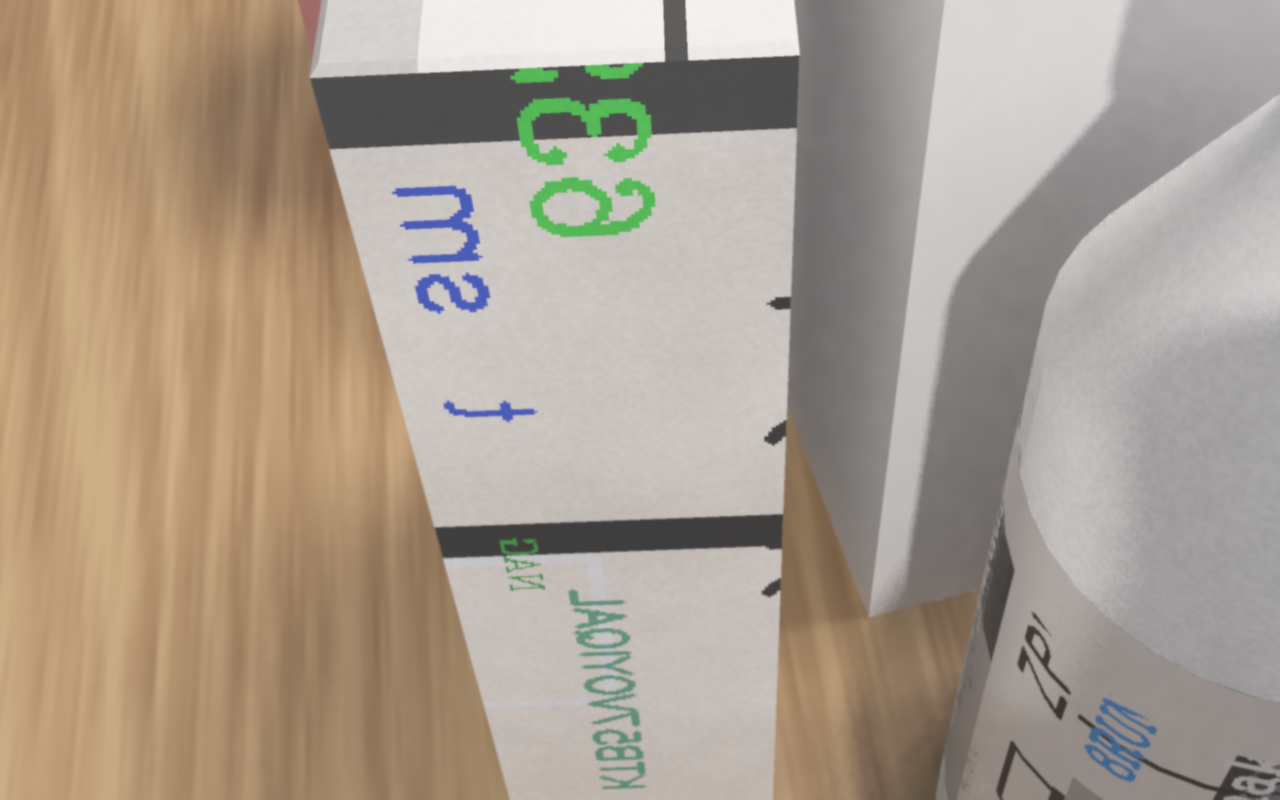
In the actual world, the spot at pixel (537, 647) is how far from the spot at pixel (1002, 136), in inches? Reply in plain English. Roughly 3.4 inches in a straight line.
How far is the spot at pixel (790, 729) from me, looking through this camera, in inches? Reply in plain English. It's about 11.3 inches away.
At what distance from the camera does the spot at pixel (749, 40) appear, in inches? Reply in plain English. 5.3 inches or so.
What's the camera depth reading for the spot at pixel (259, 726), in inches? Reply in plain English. The depth is 11.5 inches.
